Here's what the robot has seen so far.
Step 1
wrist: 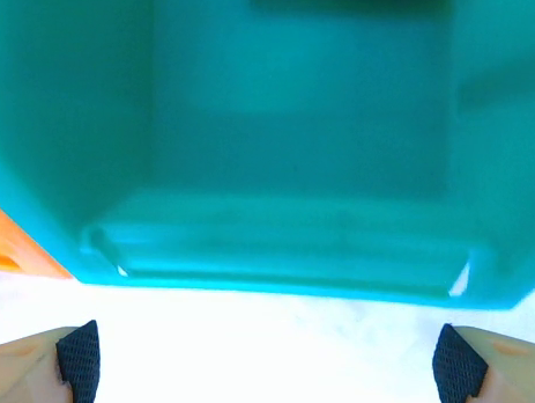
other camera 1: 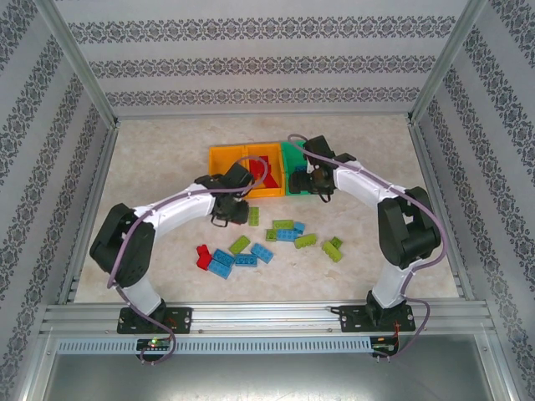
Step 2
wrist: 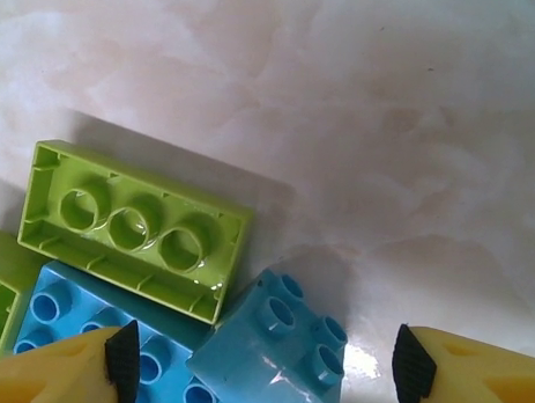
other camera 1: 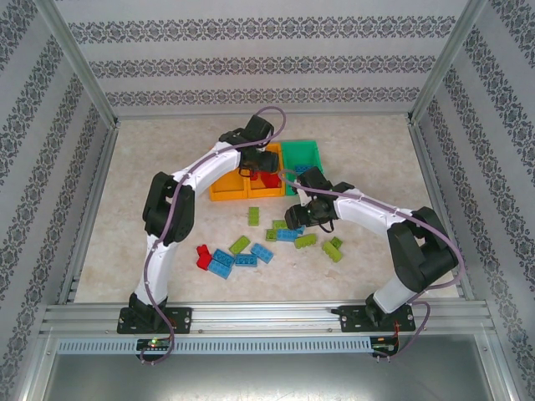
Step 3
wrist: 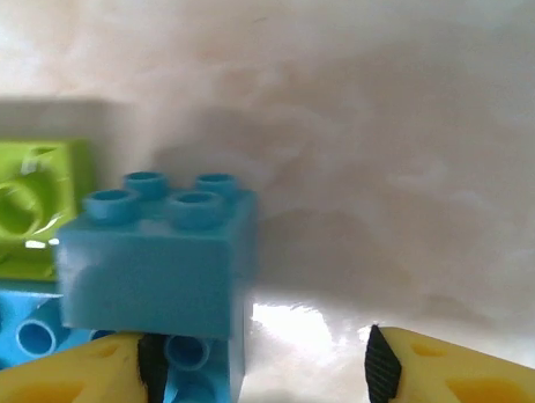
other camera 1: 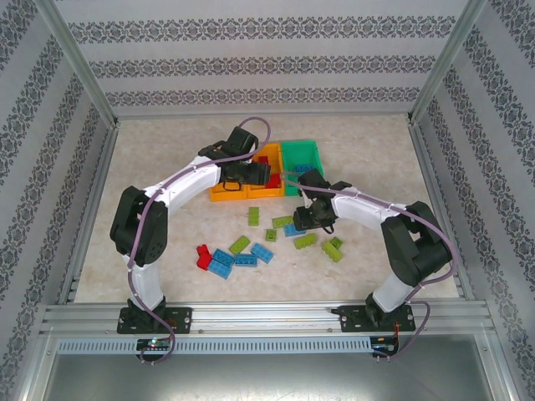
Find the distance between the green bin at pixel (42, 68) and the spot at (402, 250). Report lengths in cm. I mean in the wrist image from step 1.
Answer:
9.0 cm
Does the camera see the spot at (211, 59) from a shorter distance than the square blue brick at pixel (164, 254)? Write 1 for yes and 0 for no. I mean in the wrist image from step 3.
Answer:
0
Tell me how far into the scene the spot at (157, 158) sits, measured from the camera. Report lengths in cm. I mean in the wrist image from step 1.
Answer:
15.7 cm
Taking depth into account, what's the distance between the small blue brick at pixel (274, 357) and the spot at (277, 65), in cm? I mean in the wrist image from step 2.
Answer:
7.4 cm
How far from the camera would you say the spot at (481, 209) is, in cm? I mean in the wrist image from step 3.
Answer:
10.2 cm
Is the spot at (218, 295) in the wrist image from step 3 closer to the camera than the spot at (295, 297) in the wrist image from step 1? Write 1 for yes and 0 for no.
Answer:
1
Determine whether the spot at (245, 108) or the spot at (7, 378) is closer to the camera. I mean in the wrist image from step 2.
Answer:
The spot at (7, 378)
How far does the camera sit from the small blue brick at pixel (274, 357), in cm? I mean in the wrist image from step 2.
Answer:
10.9 cm
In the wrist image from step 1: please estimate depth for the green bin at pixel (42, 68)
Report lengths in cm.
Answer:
9.6 cm
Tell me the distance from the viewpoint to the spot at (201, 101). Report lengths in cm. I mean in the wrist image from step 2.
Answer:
12.7 cm
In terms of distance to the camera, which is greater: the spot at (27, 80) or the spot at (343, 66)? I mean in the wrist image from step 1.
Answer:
The spot at (343, 66)
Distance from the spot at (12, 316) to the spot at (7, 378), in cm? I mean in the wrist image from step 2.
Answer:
6.3 cm
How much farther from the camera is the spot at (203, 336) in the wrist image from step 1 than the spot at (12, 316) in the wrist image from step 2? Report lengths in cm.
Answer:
4.0 cm
